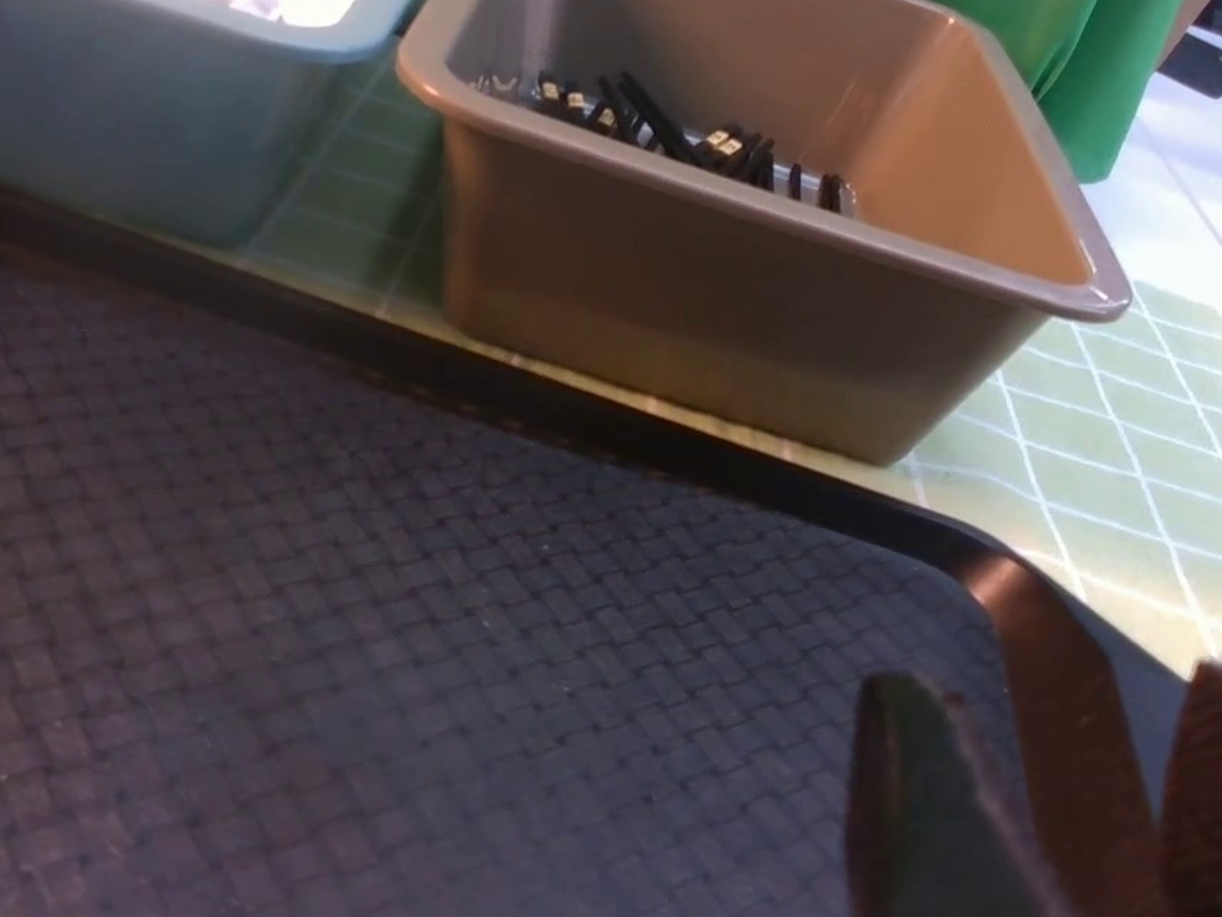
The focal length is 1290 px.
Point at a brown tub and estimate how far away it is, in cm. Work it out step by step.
Pixel: (799, 261)
Endpoints: (395, 64), (1125, 310)
Apparent size = √((1125 - 395)² + (310 - 64)²) = 770 px
Real size ≈ 20.6 cm
Depth = focal length · real size / apparent size = 1290 · 20.6 / 770 = 34.5 cm
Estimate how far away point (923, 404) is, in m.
0.389
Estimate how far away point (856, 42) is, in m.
0.562
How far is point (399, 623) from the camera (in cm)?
29.4
